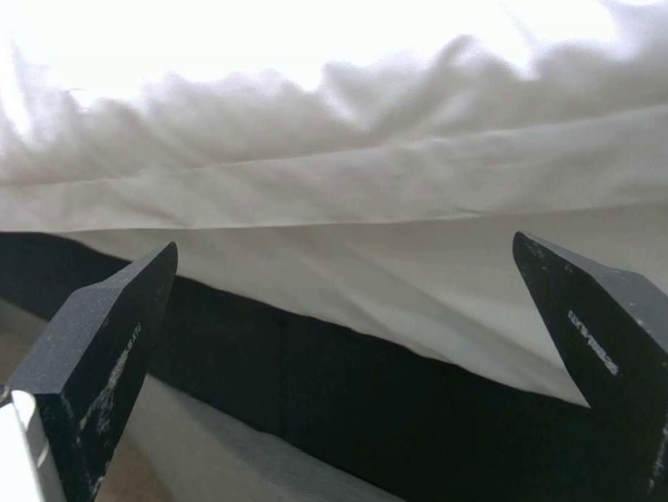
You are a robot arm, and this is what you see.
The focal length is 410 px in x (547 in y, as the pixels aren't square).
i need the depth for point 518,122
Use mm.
236 mm
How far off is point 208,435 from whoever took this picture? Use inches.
20.1 in
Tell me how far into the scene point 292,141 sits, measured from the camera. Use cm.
27.4 cm
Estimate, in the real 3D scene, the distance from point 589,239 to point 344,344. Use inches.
8.8 in
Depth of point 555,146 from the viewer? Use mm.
234 mm
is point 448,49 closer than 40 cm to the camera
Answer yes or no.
yes
